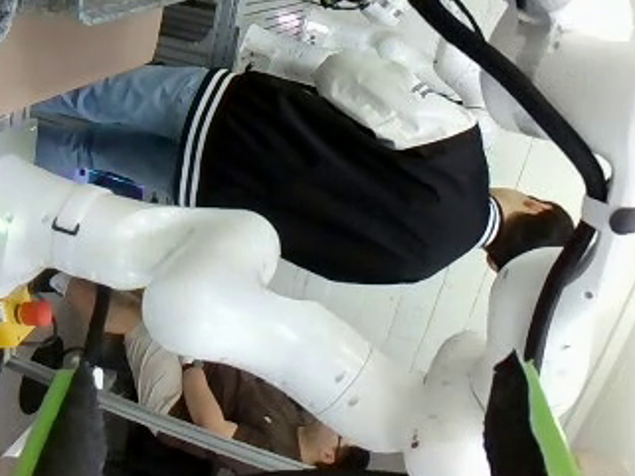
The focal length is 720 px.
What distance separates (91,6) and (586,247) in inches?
18.97

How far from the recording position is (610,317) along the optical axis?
11.583ft

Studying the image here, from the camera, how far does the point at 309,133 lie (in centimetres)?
143.6

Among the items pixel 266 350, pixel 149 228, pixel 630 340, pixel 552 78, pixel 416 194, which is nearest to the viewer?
pixel 552 78

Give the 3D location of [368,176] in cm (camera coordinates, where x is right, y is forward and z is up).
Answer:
(10.4, 144.1, 12.2)

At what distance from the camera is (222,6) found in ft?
5.80

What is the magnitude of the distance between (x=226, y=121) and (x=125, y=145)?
0.30m

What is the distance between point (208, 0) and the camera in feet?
6.10

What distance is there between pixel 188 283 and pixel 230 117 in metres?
0.81

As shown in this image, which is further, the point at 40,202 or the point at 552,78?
the point at 40,202

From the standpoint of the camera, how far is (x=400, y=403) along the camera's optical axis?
30.57 inches

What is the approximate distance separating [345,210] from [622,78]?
0.96 meters

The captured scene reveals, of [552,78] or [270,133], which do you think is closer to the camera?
[552,78]

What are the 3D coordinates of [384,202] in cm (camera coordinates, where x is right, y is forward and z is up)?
(13.6, 144.2, 7.1)

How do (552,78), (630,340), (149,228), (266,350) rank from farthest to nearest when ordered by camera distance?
1. (630,340)
2. (149,228)
3. (266,350)
4. (552,78)

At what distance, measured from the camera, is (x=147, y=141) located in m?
1.60

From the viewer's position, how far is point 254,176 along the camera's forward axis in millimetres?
1466

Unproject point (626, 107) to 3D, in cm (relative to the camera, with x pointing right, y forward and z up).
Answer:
(23.6, 50.6, 9.5)

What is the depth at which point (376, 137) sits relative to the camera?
1452 millimetres

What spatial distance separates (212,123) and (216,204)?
173 millimetres

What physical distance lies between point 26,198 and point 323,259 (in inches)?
31.43

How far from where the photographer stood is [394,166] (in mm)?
1445

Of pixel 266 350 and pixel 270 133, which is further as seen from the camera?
pixel 270 133
